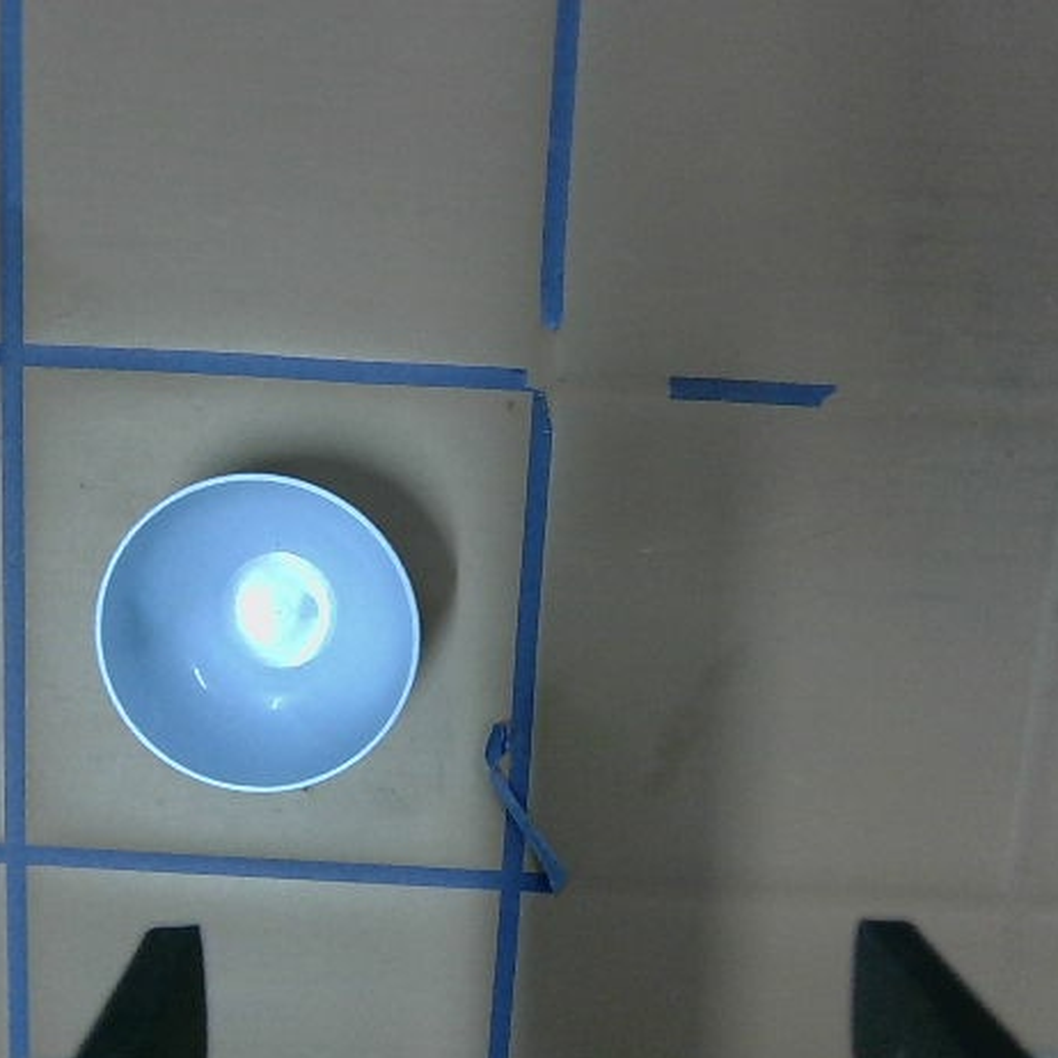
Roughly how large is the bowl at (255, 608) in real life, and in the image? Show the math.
Actual size ≈ 13.6 cm
Opposite edges: (97, 633), (420, 633)
Size in pixels = 420 − 97 = 323 px
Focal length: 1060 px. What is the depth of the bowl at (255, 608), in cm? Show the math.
Depth = focal length × actual size / size in pixels = 1060 × 13.6 / 323 = 44.6 cm
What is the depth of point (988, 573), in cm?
48.4
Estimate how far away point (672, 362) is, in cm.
47.2
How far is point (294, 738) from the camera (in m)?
0.474
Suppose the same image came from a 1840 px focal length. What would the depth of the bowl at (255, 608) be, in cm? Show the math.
Depth = focal length × actual size / size in pixels = 1840 × 13.6 / 323 = 77.5 cm
